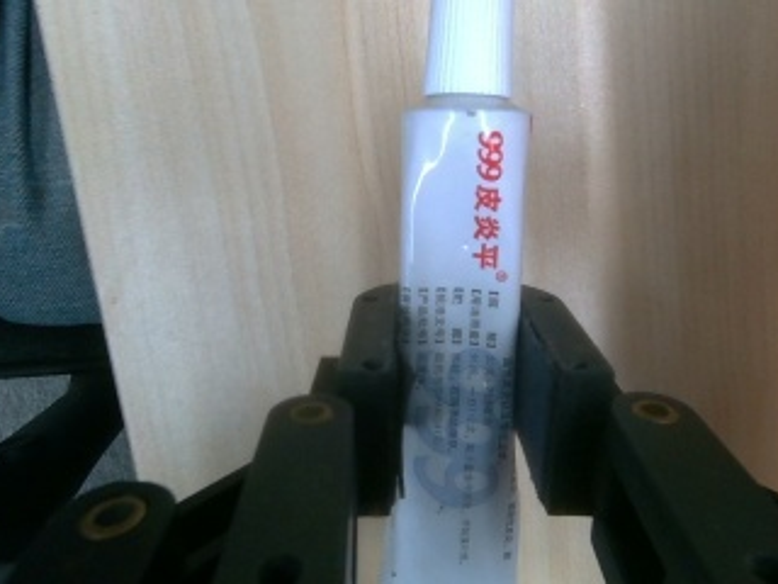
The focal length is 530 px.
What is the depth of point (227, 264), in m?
0.132
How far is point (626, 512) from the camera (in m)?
0.065
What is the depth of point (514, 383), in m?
0.088
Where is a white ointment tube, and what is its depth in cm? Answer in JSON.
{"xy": [465, 130], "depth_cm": 7.8}
